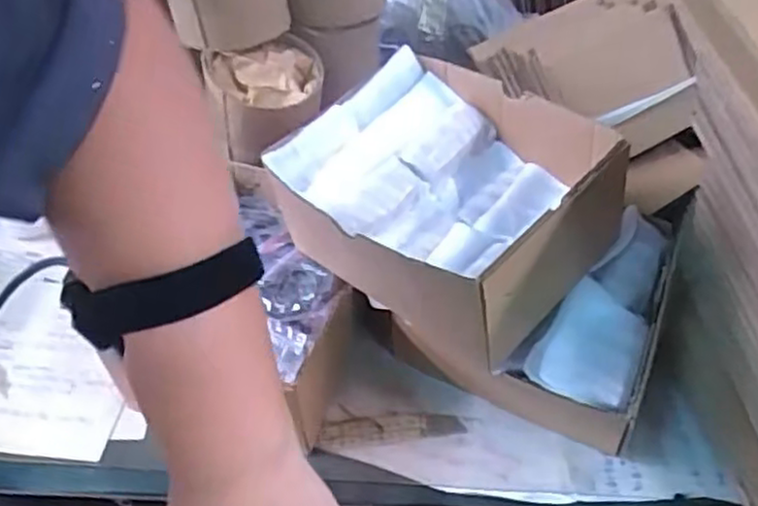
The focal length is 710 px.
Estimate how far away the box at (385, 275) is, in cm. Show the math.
Edges: (268, 169), (513, 350)
True size ≈ 21.3 cm
Apparent size = √((513 − 268)² + (350 − 169)²) = 305 px
Distance = focal length × true size / apparent size = 710 × 21.3 / 305 = 49.6 cm
